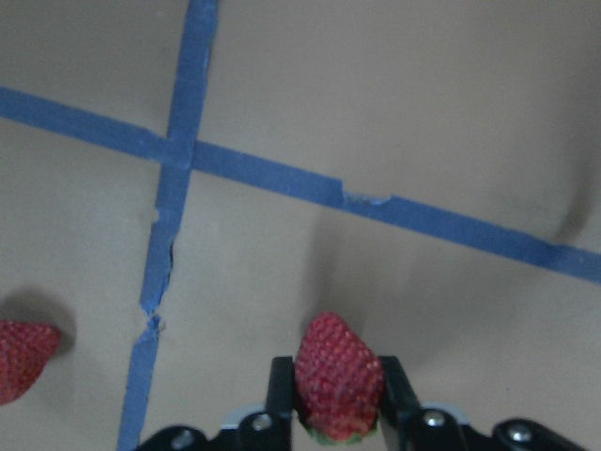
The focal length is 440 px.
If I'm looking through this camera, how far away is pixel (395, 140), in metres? 0.135 m
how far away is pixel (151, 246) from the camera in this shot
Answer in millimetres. 154 mm
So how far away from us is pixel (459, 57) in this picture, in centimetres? 12.6 cm
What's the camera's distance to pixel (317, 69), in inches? 5.1 in
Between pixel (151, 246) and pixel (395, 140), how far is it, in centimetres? 9.1 cm
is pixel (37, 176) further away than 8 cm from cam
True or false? true
